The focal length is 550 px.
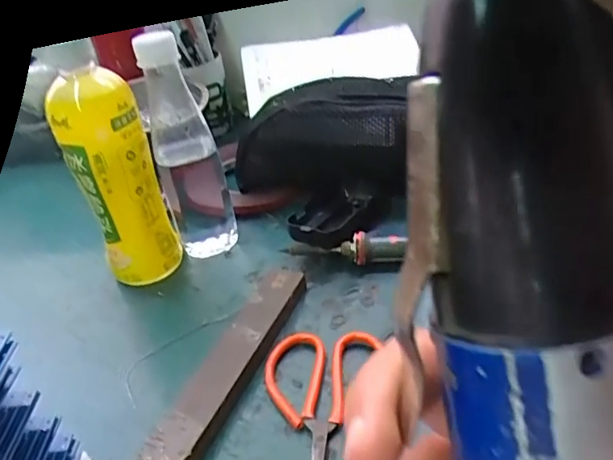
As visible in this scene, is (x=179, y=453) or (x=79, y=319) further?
(x=79, y=319)

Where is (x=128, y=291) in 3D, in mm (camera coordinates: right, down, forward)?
(-151, 53, 472)

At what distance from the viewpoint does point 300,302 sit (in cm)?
42.9

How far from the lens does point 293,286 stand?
0.424 meters

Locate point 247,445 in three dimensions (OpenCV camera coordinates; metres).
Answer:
(-0.036, 0.131, 0.337)

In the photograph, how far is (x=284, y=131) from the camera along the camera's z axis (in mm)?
510

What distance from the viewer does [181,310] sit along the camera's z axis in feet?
1.455

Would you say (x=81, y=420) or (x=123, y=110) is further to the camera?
(x=123, y=110)

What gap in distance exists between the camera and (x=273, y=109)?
515 millimetres

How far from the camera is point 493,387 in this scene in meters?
0.101

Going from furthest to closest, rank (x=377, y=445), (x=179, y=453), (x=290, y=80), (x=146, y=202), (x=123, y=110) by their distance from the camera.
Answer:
(x=290, y=80)
(x=146, y=202)
(x=123, y=110)
(x=179, y=453)
(x=377, y=445)

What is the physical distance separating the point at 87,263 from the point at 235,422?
237mm

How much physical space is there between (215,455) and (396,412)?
0.251m

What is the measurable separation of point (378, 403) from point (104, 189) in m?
0.358

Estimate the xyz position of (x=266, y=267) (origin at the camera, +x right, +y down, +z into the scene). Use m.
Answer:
(-0.034, 0.032, 0.467)

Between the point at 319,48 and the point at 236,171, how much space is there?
0.561 ft

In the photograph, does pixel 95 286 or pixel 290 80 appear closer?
pixel 95 286

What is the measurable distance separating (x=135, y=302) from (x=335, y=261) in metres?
0.169

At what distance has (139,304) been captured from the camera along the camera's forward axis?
0.458 m

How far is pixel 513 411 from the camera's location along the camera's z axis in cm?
10.0

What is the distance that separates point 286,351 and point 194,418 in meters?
0.083

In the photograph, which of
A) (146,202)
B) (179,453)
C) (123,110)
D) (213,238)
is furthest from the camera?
(213,238)

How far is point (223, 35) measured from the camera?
689 millimetres
